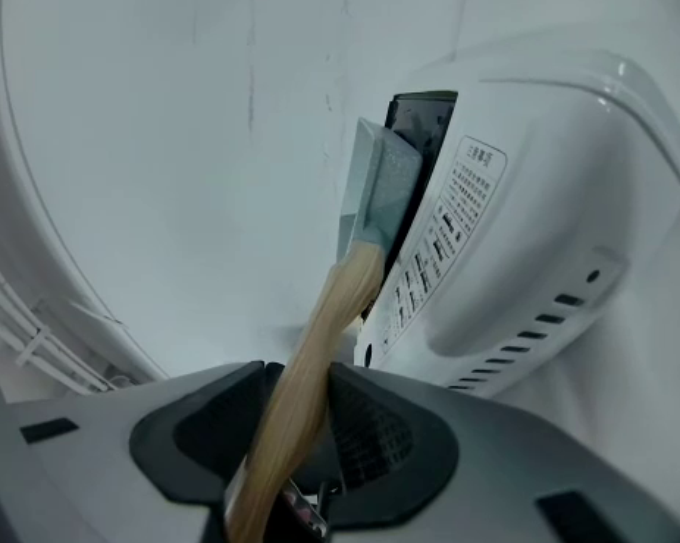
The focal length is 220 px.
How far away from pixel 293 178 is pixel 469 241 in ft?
1.215

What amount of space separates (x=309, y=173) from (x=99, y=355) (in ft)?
12.730

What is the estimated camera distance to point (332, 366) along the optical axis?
110mm

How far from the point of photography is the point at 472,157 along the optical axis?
8.8 centimetres

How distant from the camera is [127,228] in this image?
49.6 centimetres

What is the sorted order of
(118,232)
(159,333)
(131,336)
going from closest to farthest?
(118,232)
(159,333)
(131,336)

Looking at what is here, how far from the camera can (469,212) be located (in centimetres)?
9.0

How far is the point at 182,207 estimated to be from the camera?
0.441 meters

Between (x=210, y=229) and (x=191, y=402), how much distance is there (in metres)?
0.526

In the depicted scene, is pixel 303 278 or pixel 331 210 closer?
pixel 331 210

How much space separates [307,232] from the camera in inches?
18.59

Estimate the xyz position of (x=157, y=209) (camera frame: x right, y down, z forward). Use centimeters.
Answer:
(-47.4, -16.2, 44.6)

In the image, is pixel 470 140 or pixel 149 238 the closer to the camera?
pixel 470 140

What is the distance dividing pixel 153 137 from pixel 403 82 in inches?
19.66

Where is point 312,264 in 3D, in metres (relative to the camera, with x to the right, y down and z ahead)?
(-0.067, -0.016, 0.536)

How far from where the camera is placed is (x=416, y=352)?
0.396 feet

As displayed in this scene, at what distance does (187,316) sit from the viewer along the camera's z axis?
80.2 centimetres
